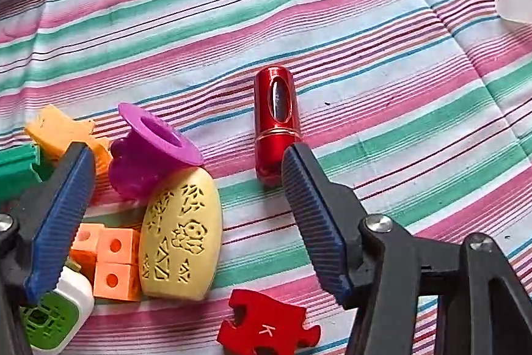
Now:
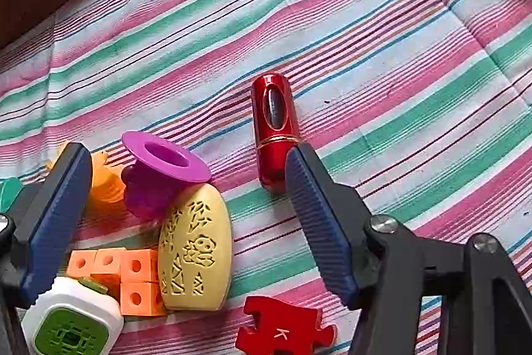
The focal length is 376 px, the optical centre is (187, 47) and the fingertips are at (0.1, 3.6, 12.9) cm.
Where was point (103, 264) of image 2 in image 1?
[78, 239]
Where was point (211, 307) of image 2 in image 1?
[193, 296]
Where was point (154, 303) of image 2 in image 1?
[131, 287]
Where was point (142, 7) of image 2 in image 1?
out of view
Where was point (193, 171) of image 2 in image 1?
[188, 153]
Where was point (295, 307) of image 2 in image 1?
[282, 304]
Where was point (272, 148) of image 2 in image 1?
[273, 140]
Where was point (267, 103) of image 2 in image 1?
[272, 95]
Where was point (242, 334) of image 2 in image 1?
[226, 327]
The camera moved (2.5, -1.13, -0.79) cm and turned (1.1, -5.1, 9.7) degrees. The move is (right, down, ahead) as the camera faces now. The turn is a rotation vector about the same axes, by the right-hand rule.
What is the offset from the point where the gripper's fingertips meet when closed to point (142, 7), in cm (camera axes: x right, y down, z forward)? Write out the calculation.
Match in image 1: out of view, so can't triangulate
Depth: about 35.8 cm
Right of the camera = (x - centre x) * depth / focal length = (142 - 187) * 35.8 / 376 = -4.3 cm
Down from the camera = (y - centre y) * depth / focal length = (7 - 47) * 35.8 / 376 = -3.8 cm
From the fingertips = (right, down, depth) - fingertips = (-4.3, -3.8, 35.8) - (0.1, 3.6, 12.9) = (-4.4, -7.4, 22.9) cm
Between the fingers? no
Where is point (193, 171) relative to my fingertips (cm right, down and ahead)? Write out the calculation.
Match in image 1: (188, 153)
Lens distortion: small
Corrected for the turn = (188, 153) rotated by (-1.1, 5.1, -9.7) degrees = (240, 157)
Parallax in x = 240 - 193 = 47 px
Pixels from centre = 240 - 187 = 53 px
Depth = (focal length * move right - pixels from centre * move ahead) / parallax = (376 * 2.5 - 53 * (-0.79)) / 47 = (940 - (-41.87)) / 47 = 981.87 / 47 = 20.9 cm
Right of the camera: about 0.3 cm
Down from the camera: about 7.1 cm
From the fingertips = (right, down, depth) - fingertips = (0.3, 7.1, 20.9) - (0.1, 3.6, 12.9) = (0.2, 3.5, 8.0) cm
Between the fingers? no
